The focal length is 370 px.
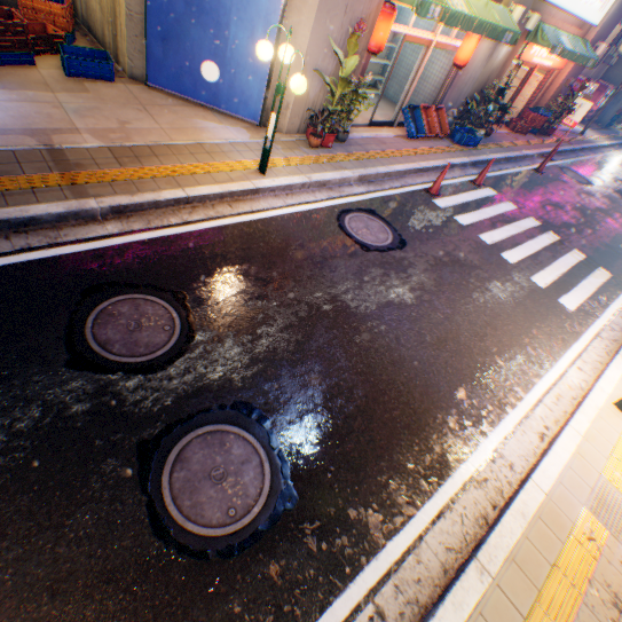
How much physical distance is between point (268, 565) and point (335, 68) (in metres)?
9.40

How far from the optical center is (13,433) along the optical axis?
3.34 m

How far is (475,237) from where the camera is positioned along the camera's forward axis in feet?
29.0

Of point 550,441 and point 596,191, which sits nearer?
point 550,441

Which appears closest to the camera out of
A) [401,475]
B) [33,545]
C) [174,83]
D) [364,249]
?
[33,545]

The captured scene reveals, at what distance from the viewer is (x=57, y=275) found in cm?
458

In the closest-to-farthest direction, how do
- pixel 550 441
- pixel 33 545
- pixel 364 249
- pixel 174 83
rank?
1. pixel 33 545
2. pixel 550 441
3. pixel 364 249
4. pixel 174 83

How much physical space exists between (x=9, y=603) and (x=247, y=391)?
2.51m

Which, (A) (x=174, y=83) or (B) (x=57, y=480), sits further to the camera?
(A) (x=174, y=83)

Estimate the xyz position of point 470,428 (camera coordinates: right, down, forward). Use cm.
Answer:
(214, 159, 498)

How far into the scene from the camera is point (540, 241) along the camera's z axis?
9832 millimetres

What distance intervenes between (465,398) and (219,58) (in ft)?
26.8

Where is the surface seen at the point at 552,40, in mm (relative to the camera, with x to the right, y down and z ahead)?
(8325, -9321, 12679)

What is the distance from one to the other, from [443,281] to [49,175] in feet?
22.6

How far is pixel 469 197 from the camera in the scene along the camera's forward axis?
1035cm

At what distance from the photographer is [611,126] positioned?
2683cm

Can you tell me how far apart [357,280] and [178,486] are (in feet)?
13.7

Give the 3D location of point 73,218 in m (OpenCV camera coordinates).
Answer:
(-3.40, -1.33, 5.19)

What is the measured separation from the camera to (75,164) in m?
5.78

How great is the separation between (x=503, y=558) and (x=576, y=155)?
2062 cm

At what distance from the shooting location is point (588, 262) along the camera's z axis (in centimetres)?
984

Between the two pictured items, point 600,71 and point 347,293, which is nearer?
point 347,293

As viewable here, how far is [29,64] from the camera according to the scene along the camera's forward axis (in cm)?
732
